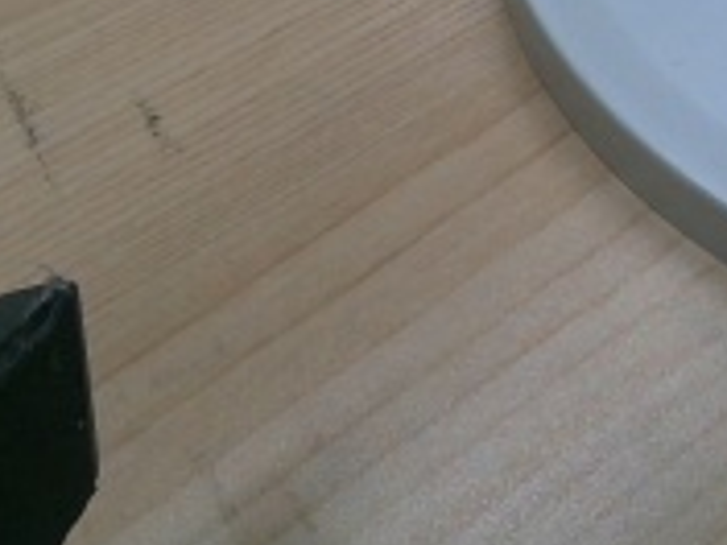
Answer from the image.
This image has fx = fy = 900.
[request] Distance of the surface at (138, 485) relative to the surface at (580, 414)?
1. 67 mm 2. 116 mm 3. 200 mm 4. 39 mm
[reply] 1
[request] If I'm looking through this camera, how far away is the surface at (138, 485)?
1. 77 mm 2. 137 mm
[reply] 2
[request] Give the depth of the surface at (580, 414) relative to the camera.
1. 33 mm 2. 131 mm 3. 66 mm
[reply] 2
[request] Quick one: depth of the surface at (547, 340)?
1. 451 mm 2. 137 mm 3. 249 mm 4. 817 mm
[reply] 2
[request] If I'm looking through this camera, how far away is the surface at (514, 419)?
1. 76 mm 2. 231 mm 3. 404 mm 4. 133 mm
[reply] 4
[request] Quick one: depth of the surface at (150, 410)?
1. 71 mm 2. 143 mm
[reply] 2
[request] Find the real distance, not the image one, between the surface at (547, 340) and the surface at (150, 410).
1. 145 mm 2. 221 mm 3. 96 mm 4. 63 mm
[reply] 4
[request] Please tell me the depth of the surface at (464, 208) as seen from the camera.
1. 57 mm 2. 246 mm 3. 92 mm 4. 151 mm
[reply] 4
